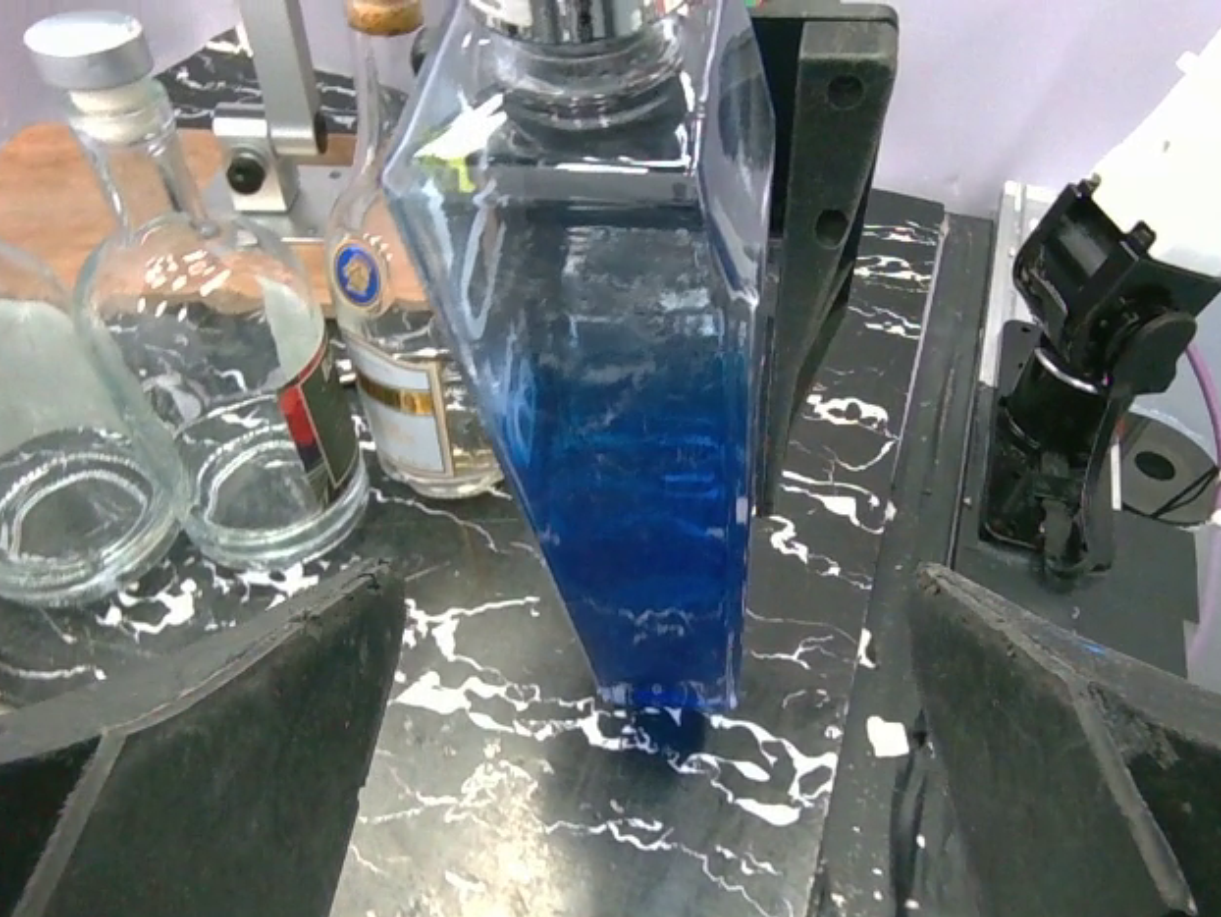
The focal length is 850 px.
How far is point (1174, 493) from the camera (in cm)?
49.6
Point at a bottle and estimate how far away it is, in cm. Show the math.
Position in the image: (193, 289)
Opposite edges: (103, 323), (278, 242)
Size in the image = sqrt((278 - 103)**2 + (323 - 242)**2) = 193 px
Real size ~ 7.3 cm
Depth = focal length * real size / size in the image = 850 * 7.3 / 193 = 32.2 cm
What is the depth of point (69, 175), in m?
0.619
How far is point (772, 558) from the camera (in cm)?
44.7
